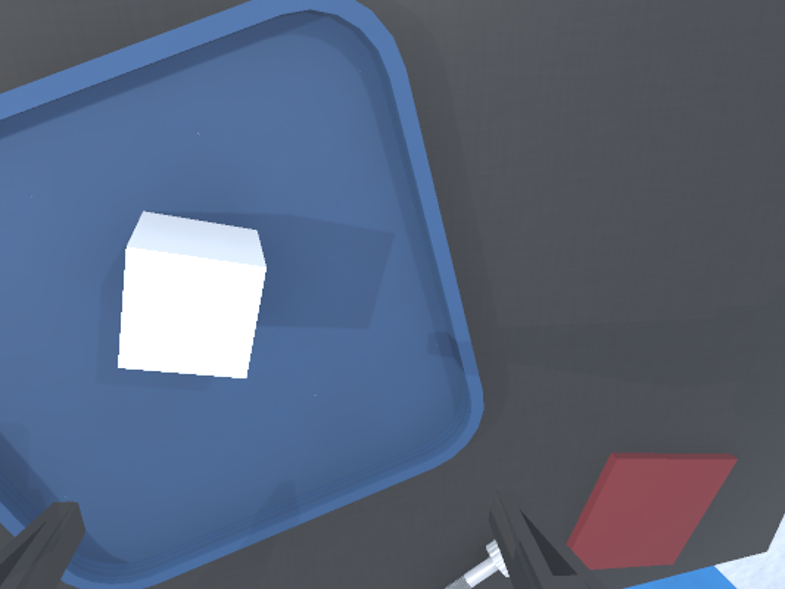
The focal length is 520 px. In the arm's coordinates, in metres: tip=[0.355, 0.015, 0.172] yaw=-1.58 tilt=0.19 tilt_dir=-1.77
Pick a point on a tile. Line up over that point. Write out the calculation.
Tile: at (647, 508)
Going straight down, the gripper lands at: (257, 321)
Gap right in the picture ≈ 0.220 m
Gap up in the picture ≈ -0.149 m
Picture right, in the arm's axes = (cos(yaw), sin(yaw)) = (cos(-1.58), sin(-1.58)) = (-0.009, -1.000)
Picture up, in the arm's axes = (-sin(yaw), cos(yaw)) = (1.000, -0.009)
Move = gap right × picture right + gap up × picture up = 0.220 × (-0.009, -1.000) + (-0.149) × (1.000, -0.009) = (-0.151, -0.219) m
Goal = tip + move = (0.355, 0.015) + (-0.151, -0.219) = (0.204, -0.204) m
Length of the move = √((-0.151)² + (-0.219)²) = 0.266 m
Lined up to begin with (within 0.02 m)? 0.266 ≥ 0.02, so no
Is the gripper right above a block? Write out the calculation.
Block: at (190, 296)
Going straight down, the gripper lands at: (257, 321)
Gap right in the picture ≈ -0.020 m
Gap up in the picture ≈ 0.030 m
Picture right, in the arm's axes = (cos(yaw), sin(yaw)) = (cos(-1.58), sin(-1.58)) = (-0.009, -1.000)
Picture up, in the arm's axes = (-sin(yaw), cos(yaw)) = (1.000, -0.009)
Move = gap right × picture right + gap up × picture up = -0.020 × (-0.009, -1.000) + 0.030 × (1.000, -0.009) = (0.030, 0.020) m
Goal = tip + move = (0.355, 0.015) + (0.030, 0.020) = (0.385, 0.035) m
Length of the move = √(0.030² + 0.020²) = 0.036 m
Lined up (within 0.02 m)? 0.036 ≥ 0.02, so no
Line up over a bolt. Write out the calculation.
Bolt: at (469, 579)
Going straight down, the gripper lands at: (257, 321)
Gap right in the picture ≈ 0.105 m
Gap up in the picture ≈ -0.171 m
Picture right, in the arm's axes = (cos(yaw), sin(yaw)) = (cos(-1.58), sin(-1.58)) = (-0.009, -1.000)
Picture up, in the arm's axes = (-sin(yaw), cos(yaw)) = (1.000, -0.009)
Move = gap right × picture right + gap up × picture up = 0.105 × (-0.009, -1.000) + (-0.171) × (1.000, -0.009) = (-0.172, -0.103) m
Goal = tip + move = (0.355, 0.015) + (-0.172, -0.103) = (0.183, -0.088) m
Length of the move = √((-0.172)² + (-0.103)²) = 0.200 m
Lined up to begin with (within 0.02 m)? 0.200 ≥ 0.02, so no
